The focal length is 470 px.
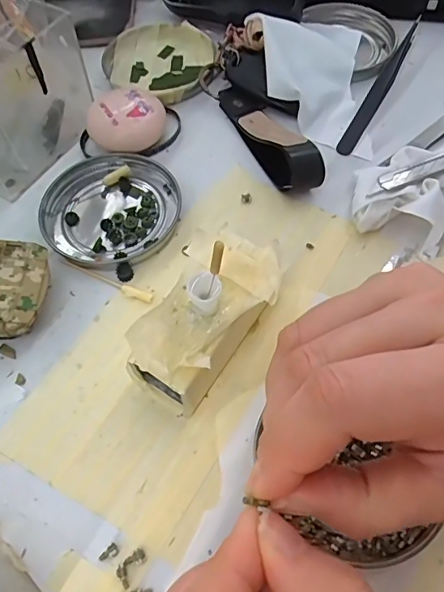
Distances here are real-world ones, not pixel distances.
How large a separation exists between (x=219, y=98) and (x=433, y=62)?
159 millimetres

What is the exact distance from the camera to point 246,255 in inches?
8.57

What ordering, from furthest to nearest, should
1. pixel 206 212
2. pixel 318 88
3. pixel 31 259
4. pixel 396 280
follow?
pixel 318 88, pixel 206 212, pixel 31 259, pixel 396 280

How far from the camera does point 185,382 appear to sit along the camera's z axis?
19.2cm

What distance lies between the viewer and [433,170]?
0.864ft

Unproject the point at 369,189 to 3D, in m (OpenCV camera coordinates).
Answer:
(0.081, -0.058, 0.257)

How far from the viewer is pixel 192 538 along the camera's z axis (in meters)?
0.193

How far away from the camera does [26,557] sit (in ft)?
0.625

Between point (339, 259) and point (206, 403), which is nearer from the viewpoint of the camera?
point (206, 403)

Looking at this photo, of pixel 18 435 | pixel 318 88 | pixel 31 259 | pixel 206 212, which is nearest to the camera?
pixel 18 435

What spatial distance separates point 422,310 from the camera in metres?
0.129

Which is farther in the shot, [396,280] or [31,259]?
[31,259]

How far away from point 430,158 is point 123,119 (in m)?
0.182

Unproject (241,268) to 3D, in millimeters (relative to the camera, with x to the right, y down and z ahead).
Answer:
(9, -12, 215)

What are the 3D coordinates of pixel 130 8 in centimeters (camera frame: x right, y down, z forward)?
(-7.2, -22.3, 36.5)

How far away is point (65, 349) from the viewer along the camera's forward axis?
0.775 feet

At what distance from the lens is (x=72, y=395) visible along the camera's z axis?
0.223m

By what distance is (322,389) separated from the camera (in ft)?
0.394

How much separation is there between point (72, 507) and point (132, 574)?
0.038 meters

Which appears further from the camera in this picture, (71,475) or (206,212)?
(206,212)

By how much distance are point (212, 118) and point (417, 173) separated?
0.441 feet

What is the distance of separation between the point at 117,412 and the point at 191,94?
216 mm

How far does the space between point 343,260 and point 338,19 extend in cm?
21.9
